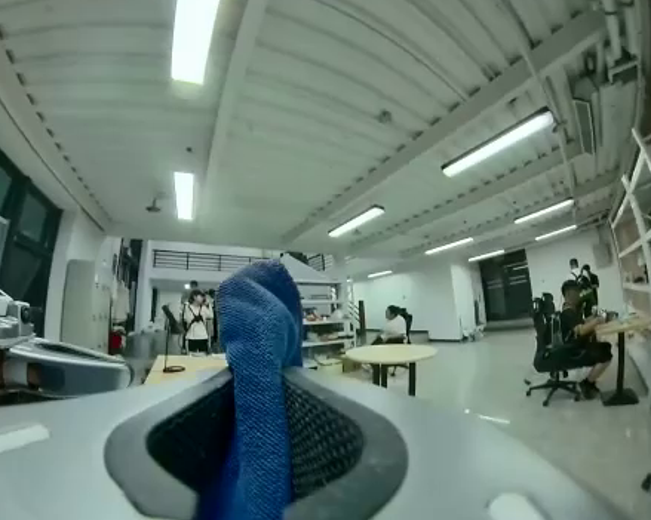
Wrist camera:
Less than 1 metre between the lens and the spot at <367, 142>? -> Nope.
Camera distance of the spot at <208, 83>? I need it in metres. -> 1.22
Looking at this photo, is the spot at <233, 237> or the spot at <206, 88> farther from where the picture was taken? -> spot at <233, 237>
